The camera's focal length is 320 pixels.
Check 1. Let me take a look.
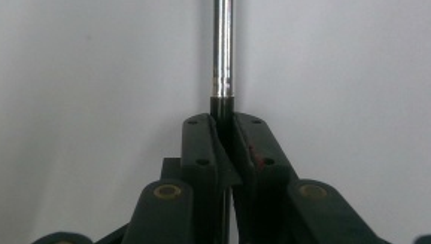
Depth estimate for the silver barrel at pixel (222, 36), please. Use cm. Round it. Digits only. 10
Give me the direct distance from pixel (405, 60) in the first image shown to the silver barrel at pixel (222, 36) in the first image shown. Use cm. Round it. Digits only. 6
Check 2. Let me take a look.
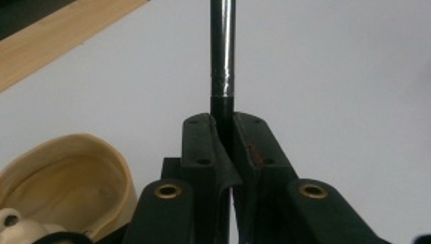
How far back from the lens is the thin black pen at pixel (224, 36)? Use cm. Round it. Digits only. 9
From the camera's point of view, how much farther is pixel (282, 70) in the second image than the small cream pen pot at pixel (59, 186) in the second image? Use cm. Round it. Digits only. 14
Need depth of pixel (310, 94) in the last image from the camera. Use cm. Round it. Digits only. 32
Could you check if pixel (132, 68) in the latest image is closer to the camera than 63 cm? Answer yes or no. Yes
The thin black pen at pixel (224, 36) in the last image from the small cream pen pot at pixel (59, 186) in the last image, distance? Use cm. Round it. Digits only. 17
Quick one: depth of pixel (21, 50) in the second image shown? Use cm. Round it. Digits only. 36
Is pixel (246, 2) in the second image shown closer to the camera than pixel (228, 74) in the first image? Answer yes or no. No
